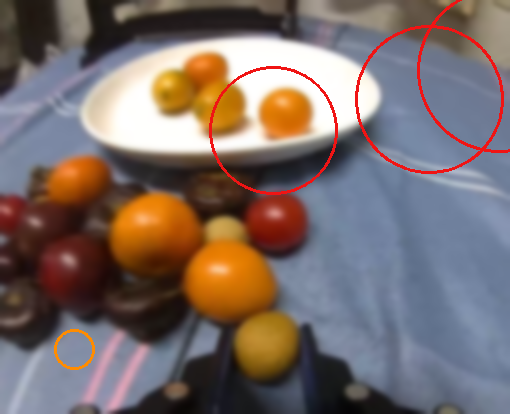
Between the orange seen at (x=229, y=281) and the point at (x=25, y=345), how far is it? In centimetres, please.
11.9
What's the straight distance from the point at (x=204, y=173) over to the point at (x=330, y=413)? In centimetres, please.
14.0
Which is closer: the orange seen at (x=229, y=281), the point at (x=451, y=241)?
orange seen at (x=229, y=281)
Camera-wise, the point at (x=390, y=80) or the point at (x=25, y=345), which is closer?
point at (x=25, y=345)
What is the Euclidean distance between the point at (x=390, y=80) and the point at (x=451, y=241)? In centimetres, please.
26.0
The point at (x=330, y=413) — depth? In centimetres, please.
6.4
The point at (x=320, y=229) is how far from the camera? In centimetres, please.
16.7
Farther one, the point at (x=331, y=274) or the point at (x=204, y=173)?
point at (x=204, y=173)
